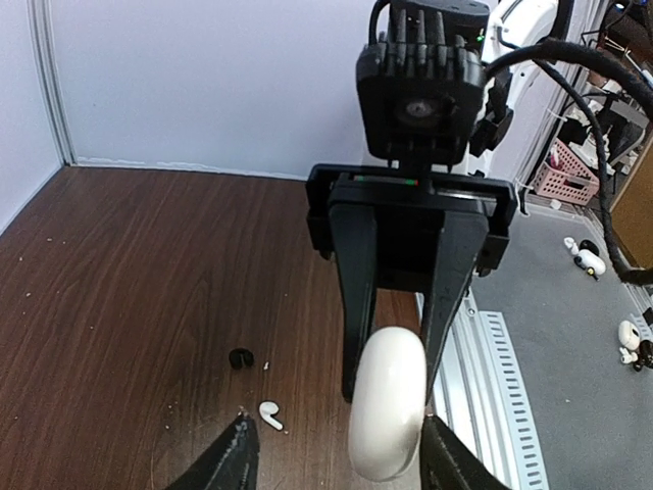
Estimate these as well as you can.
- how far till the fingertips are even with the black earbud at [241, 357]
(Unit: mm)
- Something like 208 millimeters.
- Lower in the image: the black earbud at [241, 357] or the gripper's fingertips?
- In the image, the gripper's fingertips appear lower than the black earbud at [241, 357].
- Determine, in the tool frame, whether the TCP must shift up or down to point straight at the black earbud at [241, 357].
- Shift down.
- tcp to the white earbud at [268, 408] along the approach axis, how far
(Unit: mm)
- 157 millimeters in the pointing direction.
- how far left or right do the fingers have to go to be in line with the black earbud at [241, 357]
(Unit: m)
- Probably 0.104 meters left.
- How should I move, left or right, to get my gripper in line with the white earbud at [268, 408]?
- Left!
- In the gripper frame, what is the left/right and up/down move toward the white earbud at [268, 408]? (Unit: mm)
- It's 68 millimeters left and 178 millimeters down.
